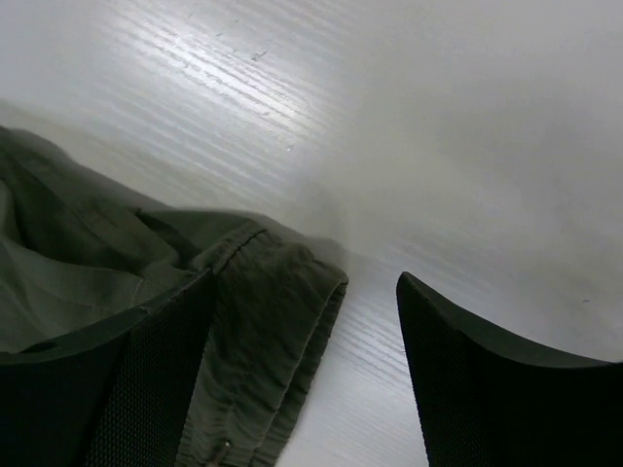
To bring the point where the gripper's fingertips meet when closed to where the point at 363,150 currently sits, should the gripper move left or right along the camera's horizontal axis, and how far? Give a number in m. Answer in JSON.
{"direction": "right", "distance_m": 0.026}

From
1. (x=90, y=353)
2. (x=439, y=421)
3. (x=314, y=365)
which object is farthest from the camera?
(x=314, y=365)

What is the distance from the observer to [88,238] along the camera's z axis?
0.184 meters

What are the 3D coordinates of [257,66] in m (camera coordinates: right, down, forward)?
(-0.029, -0.075, 0.174)

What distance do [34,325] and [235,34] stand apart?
181mm

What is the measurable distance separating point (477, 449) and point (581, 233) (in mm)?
138

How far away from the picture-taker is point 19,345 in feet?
0.683

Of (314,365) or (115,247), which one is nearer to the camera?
(115,247)

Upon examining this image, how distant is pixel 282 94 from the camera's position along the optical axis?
176 millimetres

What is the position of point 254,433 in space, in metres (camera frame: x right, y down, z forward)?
(-0.033, 0.102, 0.191)

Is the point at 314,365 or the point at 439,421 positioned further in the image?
the point at 314,365

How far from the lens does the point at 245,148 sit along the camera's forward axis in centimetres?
18.5

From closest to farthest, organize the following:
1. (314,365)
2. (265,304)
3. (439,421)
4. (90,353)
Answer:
1. (90,353)
2. (439,421)
3. (265,304)
4. (314,365)

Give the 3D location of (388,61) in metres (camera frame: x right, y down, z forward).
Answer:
(0.030, -0.074, 0.165)

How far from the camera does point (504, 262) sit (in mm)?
181

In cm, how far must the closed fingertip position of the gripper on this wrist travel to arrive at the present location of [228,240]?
5.1

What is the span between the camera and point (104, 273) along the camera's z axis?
6.86 inches

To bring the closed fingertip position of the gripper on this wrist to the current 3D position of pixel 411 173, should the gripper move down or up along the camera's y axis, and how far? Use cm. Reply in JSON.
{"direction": "up", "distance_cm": 4.5}

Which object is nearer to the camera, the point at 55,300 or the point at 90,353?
the point at 90,353

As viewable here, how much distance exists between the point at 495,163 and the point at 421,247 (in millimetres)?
50

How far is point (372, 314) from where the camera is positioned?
199mm

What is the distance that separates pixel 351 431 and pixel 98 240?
172 millimetres

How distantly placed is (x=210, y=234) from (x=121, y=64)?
0.092 metres

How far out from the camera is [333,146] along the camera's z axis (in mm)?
179

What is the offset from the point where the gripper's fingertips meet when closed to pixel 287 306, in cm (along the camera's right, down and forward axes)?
(-0.9, 1.6, 2.7)

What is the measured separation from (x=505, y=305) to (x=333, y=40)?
14.9 centimetres

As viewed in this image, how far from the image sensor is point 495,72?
0.527 feet
